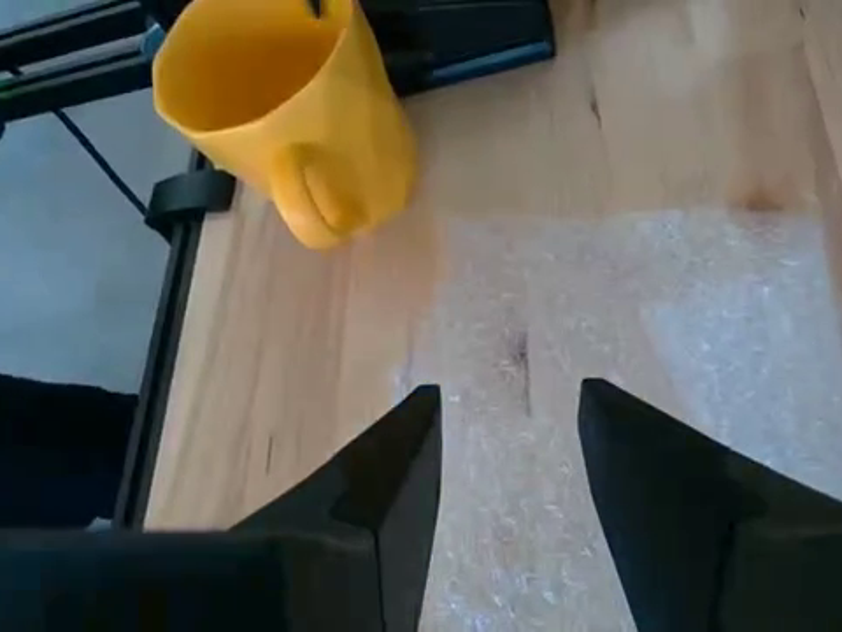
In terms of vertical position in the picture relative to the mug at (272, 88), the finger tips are further down.
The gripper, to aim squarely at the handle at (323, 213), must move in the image up.
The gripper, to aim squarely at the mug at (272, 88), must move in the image up.
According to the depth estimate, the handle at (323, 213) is 23 cm from the camera.
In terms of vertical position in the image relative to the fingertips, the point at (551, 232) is further up.
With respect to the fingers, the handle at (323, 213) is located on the left.
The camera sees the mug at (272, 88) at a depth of 27 cm.
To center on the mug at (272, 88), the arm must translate left.
